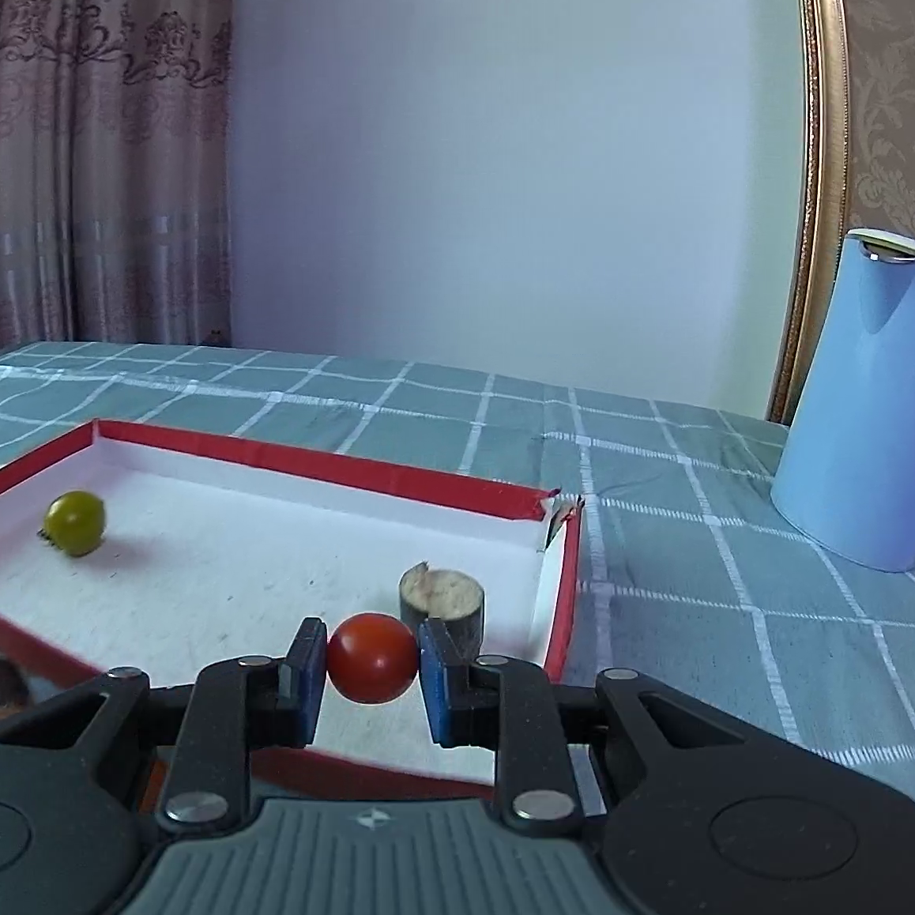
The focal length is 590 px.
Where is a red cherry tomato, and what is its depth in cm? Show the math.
Position in the image: (370, 658)
Endpoints: (372, 613), (372, 703)
Size in pixels = 703 − 613 = 90 px
True size ≈ 2.0 cm
Distance = focal length × true size ÷ size in pixels = 590 × 2.0 ÷ 90 = 13.1 cm
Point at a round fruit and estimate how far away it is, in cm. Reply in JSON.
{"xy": [77, 516], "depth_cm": 28.6}
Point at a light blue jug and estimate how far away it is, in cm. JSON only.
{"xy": [871, 445], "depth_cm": 30.1}
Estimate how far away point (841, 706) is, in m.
0.20
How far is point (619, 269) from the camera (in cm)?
95.1
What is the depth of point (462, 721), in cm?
9.1
